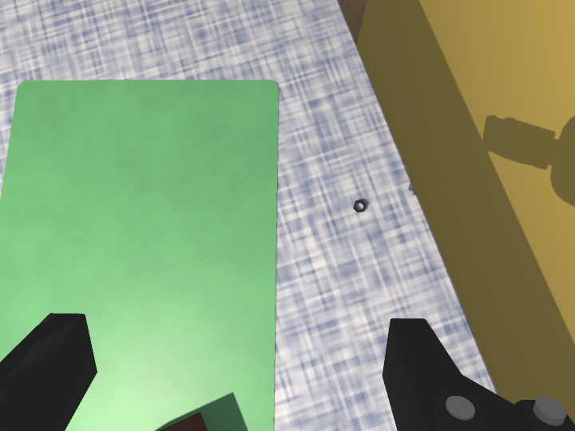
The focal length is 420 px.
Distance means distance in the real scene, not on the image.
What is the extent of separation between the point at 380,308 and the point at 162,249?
18.4 cm

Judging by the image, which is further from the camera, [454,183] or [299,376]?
[454,183]

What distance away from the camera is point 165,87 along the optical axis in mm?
381

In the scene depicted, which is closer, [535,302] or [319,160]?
[319,160]

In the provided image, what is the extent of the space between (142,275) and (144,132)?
4.92 inches

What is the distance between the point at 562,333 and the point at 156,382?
2.155 feet

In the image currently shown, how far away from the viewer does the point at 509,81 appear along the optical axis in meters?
0.617

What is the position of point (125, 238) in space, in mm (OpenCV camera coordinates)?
(-135, 19, 354)

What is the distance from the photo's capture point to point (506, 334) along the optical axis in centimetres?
87.9

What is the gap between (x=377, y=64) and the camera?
1.109 meters

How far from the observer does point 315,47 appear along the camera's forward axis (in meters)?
0.388

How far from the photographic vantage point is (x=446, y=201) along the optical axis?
0.959 meters

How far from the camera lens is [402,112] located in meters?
1.044

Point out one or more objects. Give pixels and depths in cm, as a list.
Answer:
- nut (362,203): 35.4 cm

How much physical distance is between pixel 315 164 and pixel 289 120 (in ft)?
0.153

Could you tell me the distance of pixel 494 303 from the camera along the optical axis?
0.889 metres

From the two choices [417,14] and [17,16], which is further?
[417,14]

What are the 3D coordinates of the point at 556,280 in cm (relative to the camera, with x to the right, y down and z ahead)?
(41.8, 10.1, 66.0)
